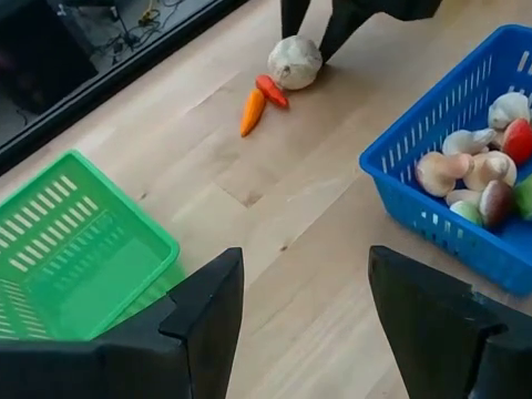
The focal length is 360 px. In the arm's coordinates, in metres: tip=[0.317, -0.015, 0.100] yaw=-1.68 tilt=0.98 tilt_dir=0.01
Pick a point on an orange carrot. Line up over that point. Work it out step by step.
Orange carrot: pixel (253, 111)
Spot straight below the gripper: (327, 353)
Gap right in the picture ≈ -0.046 m
Gap up in the picture ≈ 0.206 m
Picture right, in the arm's axes = (cos(yaw), sin(yaw)) = (cos(-1.68), sin(-1.68)) = (-0.109, -0.994)
Picture up, in the arm's axes = (-sin(yaw), cos(yaw)) = (0.994, -0.109)
Move = gap right × picture right + gap up × picture up = -0.046 × (-0.109, -0.994) + 0.206 × (0.994, -0.109) = (0.210, 0.023) m
Target = tip + move = (0.317, -0.015) + (0.210, 0.023) = (0.527, 0.008) m
Distance to move = √(0.210² + 0.023²) = 0.211 m
Already lined up (within 0.02 m)? 0.211 ≥ 0.02, so no
